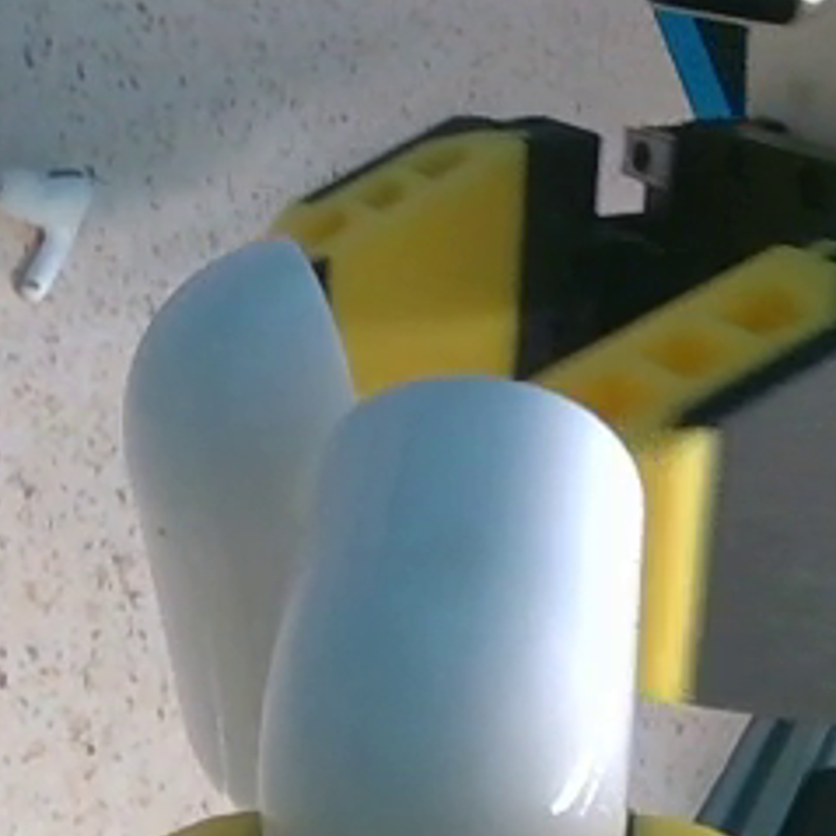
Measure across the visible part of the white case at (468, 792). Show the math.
Real span ~ 2.0 cm
Edges: (261, 782), (628, 801)
Span in the image = sqrt((628 - 261)**2 + (801 - 782)**2) = 367 px
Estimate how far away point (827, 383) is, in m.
0.151
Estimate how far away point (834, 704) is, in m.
0.171
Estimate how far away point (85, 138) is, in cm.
34.7
